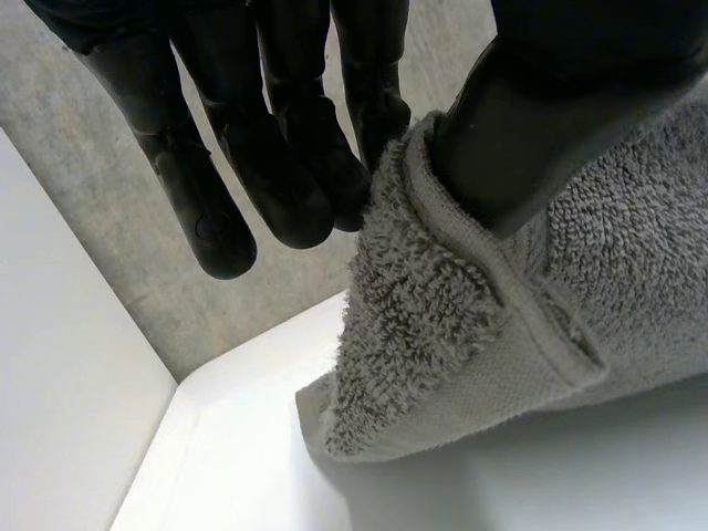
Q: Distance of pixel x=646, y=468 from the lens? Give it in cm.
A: Approximately 22.5 centimeters
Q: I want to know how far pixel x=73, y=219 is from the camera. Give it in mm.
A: Approximately 604 millimeters
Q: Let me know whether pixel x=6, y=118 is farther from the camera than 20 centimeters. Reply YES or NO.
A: YES
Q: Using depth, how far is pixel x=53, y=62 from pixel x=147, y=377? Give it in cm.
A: Approximately 43.1 centimeters
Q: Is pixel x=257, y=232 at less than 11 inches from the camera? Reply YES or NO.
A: NO
